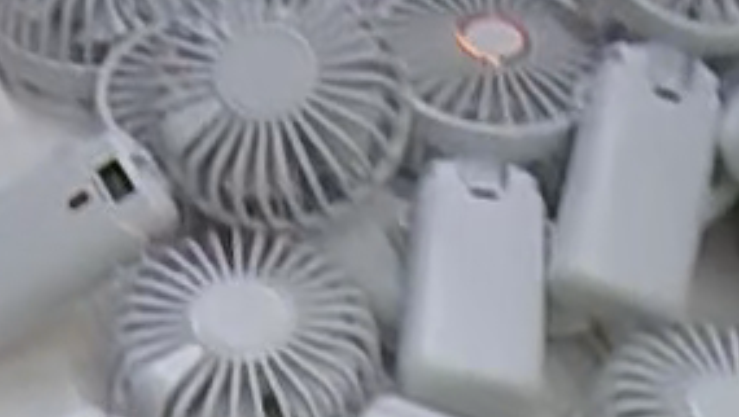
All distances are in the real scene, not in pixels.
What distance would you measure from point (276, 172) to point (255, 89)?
1.12 inches

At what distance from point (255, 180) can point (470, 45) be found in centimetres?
10.0

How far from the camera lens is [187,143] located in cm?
49.3

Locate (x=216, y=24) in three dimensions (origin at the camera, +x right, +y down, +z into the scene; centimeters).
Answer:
(-5.1, -6.1, 49.6)

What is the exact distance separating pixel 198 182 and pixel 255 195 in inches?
0.81

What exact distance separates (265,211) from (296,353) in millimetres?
54

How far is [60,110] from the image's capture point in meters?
0.605

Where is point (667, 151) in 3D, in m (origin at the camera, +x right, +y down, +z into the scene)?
(0.101, -0.020, 0.523)

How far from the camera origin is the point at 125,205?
1.606ft

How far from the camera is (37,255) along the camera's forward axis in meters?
0.496

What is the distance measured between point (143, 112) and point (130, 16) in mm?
102

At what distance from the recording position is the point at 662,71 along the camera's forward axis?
50.8 centimetres

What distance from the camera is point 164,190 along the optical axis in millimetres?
496

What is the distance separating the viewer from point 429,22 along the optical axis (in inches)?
21.88

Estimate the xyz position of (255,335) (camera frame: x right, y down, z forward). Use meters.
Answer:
(-0.035, 0.039, 0.460)

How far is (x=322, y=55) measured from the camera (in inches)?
19.28

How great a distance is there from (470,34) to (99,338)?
0.169 m

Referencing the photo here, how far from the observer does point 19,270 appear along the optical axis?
19.68 inches

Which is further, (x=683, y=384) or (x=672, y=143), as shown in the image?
(x=672, y=143)

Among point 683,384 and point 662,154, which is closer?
point 683,384
